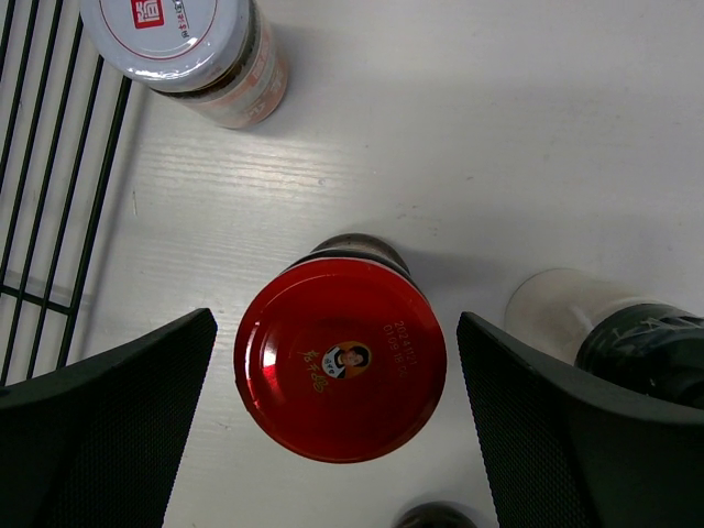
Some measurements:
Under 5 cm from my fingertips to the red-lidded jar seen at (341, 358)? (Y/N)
Y

